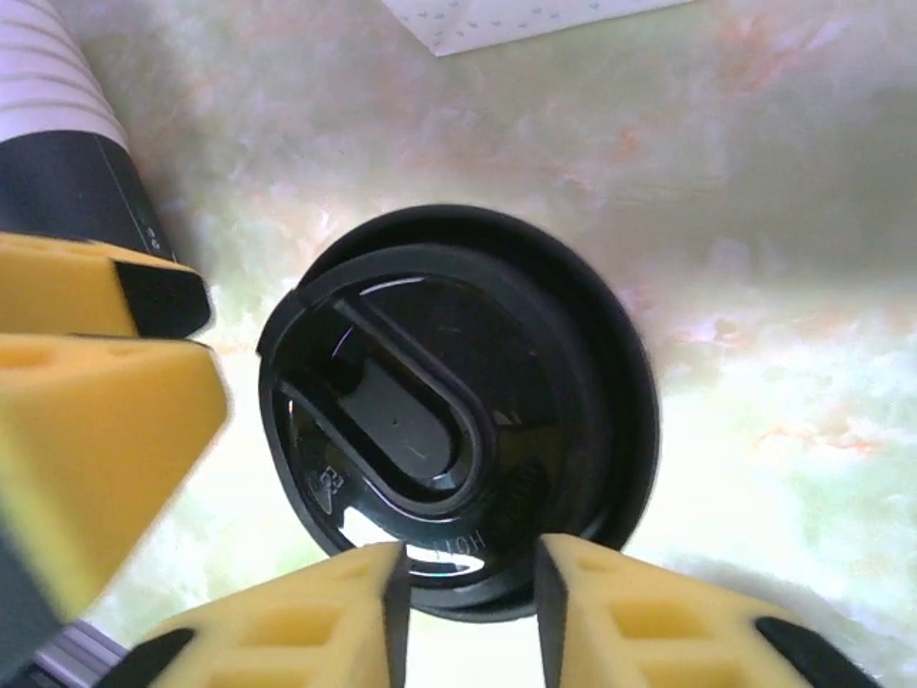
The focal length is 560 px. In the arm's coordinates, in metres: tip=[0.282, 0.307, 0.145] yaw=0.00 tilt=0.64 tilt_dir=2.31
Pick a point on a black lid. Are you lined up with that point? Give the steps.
Black lid: at (460, 400)
Where the gripper would land if lowered straight down: (489, 551)
Gap right in the image ≈ -0.003 m
Gap up in the image ≈ 0.027 m
Image right, in the arm's axes = (cos(yaw), sin(yaw)) = (cos(0.00), sin(0.00)) = (1.000, 0.000)
Image up, in the arm's axes = (-sin(yaw), cos(yaw)) = (0.000, 1.000)
Move = gap right × image right + gap up × image up = -0.003 × (1.000, 0.000) + 0.027 × (0.000, 1.000) = (-0.003, 0.027) m
New position = tip + move = (0.282, 0.307) + (-0.003, 0.027) = (0.279, 0.334) m
Length of the move = √((-0.003)² + 0.027²) = 0.027 m
Lined up (within 0.02 m)? 0.027 ≥ 0.02, so no
